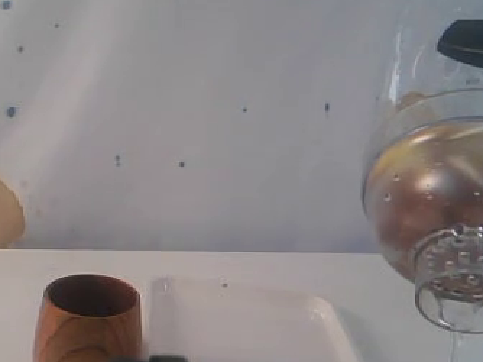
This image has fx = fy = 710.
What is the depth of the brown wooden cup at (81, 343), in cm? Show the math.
True size ≈ 6.1 cm
Opposite edges: (35, 343), (140, 343)
Size in the image = 140 − 35 = 105 px
Distance = focal length × true size ÷ size in the image = 710 × 6.1 ÷ 105 = 41.2 cm
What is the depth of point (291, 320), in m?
0.549
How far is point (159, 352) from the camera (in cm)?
48.5
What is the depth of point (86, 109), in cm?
61.4
